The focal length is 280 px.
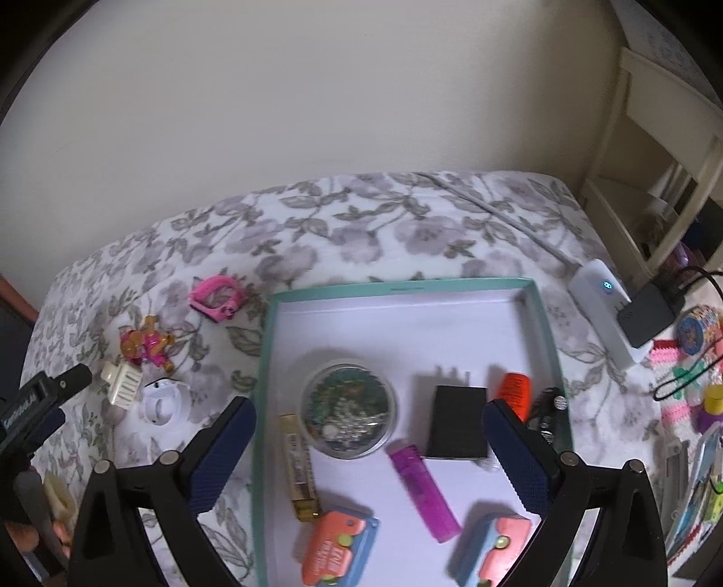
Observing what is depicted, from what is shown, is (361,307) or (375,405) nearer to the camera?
(375,405)

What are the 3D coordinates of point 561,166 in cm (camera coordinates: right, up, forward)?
(32.7, 25.5, 33.0)

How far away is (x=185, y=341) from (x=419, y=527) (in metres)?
0.284

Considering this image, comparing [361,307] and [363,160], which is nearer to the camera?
[361,307]

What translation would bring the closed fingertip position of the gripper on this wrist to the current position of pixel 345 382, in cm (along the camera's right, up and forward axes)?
(-1.5, -0.7, 5.7)

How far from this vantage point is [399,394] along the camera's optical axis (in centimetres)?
20.8

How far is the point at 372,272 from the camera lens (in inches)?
10.54

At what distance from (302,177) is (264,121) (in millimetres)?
106

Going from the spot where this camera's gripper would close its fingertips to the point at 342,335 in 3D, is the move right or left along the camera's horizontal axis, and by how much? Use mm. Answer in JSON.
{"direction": "left", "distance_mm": 22}

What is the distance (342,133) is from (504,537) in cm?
45.7

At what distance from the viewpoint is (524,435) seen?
0.251 ft

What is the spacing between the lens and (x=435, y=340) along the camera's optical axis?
0.226m

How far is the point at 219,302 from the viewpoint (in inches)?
10.75

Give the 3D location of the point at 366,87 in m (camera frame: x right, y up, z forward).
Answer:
(0.000, 0.286, 0.257)

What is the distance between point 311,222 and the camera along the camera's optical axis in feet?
1.022

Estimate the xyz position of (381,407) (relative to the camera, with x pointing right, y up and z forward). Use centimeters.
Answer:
(1.0, -5.9, 18.0)

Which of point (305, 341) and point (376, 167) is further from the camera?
point (376, 167)

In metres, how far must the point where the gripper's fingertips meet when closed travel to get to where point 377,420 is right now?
0.056

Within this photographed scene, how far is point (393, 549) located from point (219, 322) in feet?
0.860

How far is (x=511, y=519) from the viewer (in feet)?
0.442

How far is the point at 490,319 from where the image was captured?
23.0 centimetres

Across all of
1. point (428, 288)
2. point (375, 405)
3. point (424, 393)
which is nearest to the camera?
point (375, 405)

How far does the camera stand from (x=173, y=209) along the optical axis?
1.239 ft

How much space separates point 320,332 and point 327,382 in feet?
0.210

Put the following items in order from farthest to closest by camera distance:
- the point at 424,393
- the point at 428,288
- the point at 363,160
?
the point at 363,160, the point at 428,288, the point at 424,393

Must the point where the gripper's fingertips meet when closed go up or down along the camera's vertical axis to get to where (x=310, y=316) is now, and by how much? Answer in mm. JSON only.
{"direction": "up", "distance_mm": 38}

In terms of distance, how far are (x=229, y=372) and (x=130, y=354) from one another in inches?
5.29
